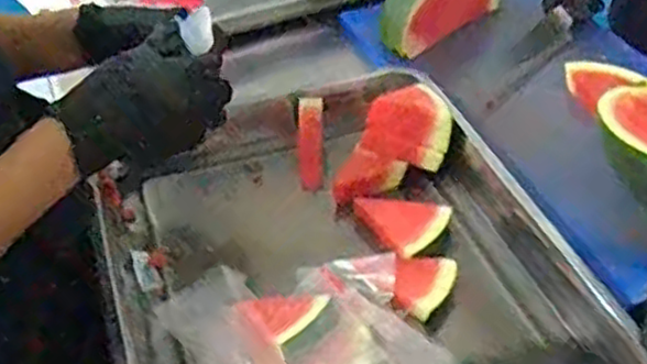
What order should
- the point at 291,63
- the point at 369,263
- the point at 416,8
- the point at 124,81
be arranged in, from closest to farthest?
the point at 124,81
the point at 369,263
the point at 416,8
the point at 291,63

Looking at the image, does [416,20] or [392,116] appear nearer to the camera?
[392,116]

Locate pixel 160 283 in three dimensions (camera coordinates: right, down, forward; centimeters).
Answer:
(-15.5, 9.7, 78.4)

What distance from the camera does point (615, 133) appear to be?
712 mm

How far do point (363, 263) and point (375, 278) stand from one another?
0.078 feet

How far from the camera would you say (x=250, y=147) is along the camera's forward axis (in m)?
0.92

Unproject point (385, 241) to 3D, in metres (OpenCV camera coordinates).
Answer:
(0.058, 0.056, 0.746)

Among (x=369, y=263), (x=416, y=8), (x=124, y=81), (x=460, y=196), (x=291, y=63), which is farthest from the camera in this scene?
(x=291, y=63)

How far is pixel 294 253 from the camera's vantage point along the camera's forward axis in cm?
87.2

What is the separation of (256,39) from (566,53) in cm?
42.6

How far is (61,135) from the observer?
0.63 meters

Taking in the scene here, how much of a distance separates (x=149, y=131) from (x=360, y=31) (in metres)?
0.50

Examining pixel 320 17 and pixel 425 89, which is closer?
pixel 425 89

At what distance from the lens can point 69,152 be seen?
63.2cm

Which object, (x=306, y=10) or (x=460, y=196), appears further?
(x=306, y=10)

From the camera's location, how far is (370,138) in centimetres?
84.1

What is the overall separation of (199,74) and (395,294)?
0.26m

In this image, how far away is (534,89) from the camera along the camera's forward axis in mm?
958

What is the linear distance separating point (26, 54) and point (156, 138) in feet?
0.71

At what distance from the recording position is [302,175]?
887mm

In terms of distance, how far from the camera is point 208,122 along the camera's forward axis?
28.39 inches

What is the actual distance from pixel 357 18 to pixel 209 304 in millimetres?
555

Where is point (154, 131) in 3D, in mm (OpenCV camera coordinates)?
(-142, -43, 690)
